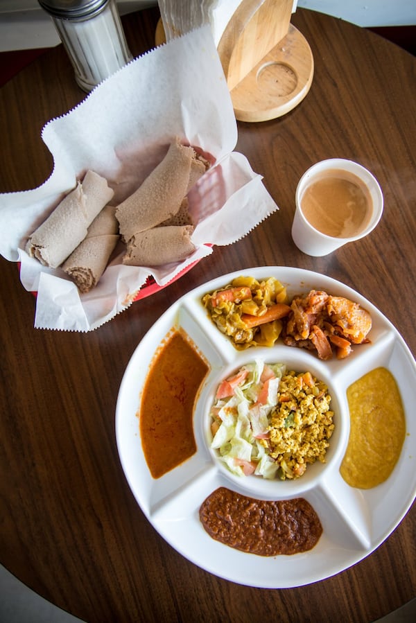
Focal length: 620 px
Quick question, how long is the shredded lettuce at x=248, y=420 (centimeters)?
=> ~10.6cm.
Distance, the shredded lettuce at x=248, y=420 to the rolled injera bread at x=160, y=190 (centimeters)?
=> ~22.5cm.
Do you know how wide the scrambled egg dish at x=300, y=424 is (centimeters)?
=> ~5.5cm.
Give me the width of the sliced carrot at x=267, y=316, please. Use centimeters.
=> ~1.1cm.
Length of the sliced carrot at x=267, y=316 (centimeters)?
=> ~4.4cm.
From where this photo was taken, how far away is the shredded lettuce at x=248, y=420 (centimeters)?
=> ~56.1cm.
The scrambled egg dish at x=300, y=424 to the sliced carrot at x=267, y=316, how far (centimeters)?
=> ~10.1cm.
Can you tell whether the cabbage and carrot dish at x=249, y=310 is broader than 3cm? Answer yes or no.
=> Yes.
